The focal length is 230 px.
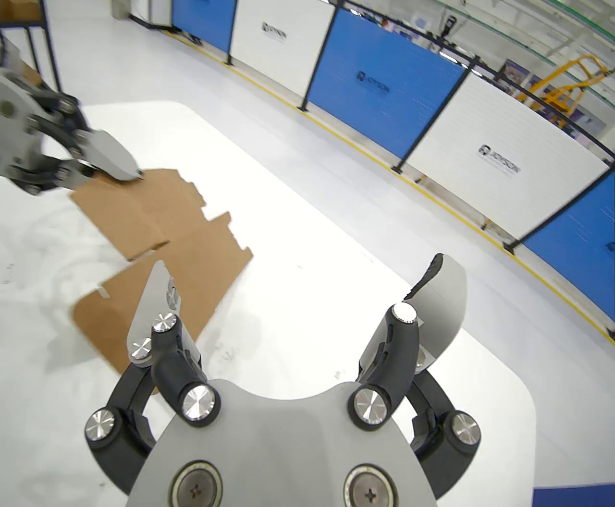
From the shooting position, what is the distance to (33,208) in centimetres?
29.8

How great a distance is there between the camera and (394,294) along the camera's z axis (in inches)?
14.99

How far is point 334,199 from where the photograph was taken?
1.720m

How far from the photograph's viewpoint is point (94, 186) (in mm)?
195

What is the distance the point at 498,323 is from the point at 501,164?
1.508m

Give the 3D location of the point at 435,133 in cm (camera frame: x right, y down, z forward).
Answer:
(149.7, -119.4, 212.9)

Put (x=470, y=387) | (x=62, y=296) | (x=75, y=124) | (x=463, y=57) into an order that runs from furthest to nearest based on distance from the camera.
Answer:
1. (x=463, y=57)
2. (x=470, y=387)
3. (x=62, y=296)
4. (x=75, y=124)

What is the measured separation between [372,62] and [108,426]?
9.854 ft

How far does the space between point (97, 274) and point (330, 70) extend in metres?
3.022

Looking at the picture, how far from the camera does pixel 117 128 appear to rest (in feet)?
1.485

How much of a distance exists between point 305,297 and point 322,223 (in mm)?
172

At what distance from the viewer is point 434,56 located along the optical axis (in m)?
1.842

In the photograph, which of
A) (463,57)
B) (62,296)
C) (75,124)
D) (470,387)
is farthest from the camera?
(463,57)

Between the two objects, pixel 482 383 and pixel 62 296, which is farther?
pixel 482 383

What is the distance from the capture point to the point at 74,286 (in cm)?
25.8

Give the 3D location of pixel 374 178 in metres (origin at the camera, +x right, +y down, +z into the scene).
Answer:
(0.835, -0.705, 2.129)

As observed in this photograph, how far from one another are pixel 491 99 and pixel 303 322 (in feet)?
8.879

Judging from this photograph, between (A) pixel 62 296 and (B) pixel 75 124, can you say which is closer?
(B) pixel 75 124

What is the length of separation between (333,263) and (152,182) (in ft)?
0.914

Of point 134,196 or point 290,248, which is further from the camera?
point 290,248

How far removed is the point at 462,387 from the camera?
1.014ft

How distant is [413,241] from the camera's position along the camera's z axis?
170.3cm

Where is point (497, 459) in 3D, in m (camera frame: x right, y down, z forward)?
(0.278, 0.266, 0.257)
